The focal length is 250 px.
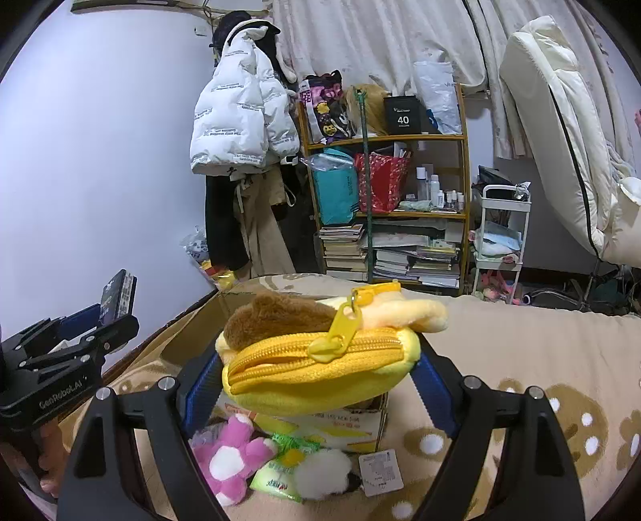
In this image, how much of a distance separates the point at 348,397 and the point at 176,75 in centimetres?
153.8

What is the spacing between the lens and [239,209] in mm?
1039

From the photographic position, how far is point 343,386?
3.22 inches

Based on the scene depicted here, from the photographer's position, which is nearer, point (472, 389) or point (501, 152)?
point (472, 389)

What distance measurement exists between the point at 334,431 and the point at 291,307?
16.4 cm

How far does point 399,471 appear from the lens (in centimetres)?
18.0

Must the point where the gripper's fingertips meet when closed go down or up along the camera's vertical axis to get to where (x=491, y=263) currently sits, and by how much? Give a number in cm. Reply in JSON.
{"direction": "up", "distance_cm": 4.7}

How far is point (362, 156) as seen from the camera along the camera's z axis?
92.5 centimetres

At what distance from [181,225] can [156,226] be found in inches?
5.51

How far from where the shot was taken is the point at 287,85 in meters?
1.005

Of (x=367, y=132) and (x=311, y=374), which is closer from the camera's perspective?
(x=311, y=374)

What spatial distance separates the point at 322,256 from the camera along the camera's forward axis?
47.19 inches

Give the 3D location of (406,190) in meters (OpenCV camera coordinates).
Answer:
(0.402, -0.352, 1.064)

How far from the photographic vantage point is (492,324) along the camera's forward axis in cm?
34.5

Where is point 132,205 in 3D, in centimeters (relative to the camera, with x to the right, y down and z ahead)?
(-85.6, -27.7, 86.8)

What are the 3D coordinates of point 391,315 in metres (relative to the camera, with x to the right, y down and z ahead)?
(0.027, 0.019, 0.091)

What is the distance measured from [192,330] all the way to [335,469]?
9.18 inches

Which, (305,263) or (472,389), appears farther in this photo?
(305,263)

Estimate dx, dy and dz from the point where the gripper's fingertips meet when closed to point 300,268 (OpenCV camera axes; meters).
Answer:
(-0.098, -0.023, 1.120)

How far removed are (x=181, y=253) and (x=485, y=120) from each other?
1641 millimetres

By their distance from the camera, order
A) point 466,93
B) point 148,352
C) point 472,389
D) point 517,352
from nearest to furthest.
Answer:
point 472,389
point 517,352
point 148,352
point 466,93

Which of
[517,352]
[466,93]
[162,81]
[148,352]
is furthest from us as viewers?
[162,81]

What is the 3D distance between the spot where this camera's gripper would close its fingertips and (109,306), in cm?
16.9

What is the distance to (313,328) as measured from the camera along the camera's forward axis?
9.0 centimetres

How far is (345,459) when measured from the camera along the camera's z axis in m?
0.174

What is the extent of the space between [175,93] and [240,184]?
698mm

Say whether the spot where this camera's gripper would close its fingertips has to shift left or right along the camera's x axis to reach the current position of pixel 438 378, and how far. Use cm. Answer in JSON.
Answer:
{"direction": "right", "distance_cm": 4.1}
